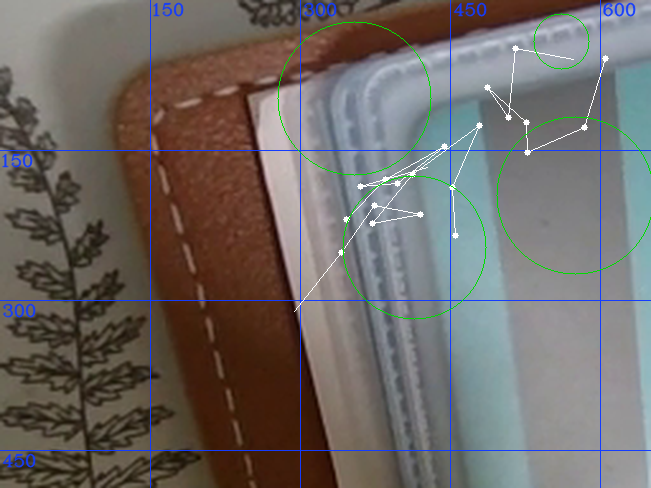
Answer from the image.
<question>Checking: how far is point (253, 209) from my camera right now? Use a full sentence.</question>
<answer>In camera coordinates, point (253, 209) has a depth of 7.9cm.</answer>
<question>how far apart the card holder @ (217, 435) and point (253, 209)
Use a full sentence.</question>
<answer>The actual distance between the card holder @ (217, 435) and point (253, 209) is close to 1.9cm.</answer>
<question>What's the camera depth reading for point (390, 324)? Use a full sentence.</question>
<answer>From where the picture was taken, point (390, 324) is about 8.2cm away.</answer>
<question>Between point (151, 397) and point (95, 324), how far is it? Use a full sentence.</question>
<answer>Taking depth into account, point (95, 324) and point (151, 397) are 0.8cm apart.</answer>
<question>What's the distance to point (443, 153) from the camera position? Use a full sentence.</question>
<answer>In this image, the depth of point (443, 153) is roughly 7.9cm.</answer>
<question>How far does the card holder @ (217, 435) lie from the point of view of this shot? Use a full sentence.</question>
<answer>The card holder @ (217, 435) has a depth from the camera of 8.3cm.</answer>
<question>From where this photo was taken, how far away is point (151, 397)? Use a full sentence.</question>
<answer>The camera is separated from point (151, 397) by 8.3cm.</answer>
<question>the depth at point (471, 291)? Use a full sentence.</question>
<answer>The camera's distance to point (471, 291) comes out to 8.2cm.</answer>
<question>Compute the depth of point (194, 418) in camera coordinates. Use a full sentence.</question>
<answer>Point (194, 418) has a depth from the camera of 8.3cm.</answer>
